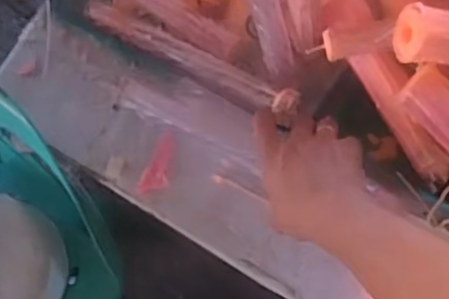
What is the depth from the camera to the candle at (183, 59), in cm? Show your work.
Edge pixels: (88, 14), (296, 110)
Physical size across the line of sight ≈ 24.0 cm
Size in the image = √((296 − 88)² + (110 − 14)²) = 229 px
Focal length ≈ 680 px
Distance = focal length × physical size / size in the image = 680 × 24.0 / 229 = 71.3 cm
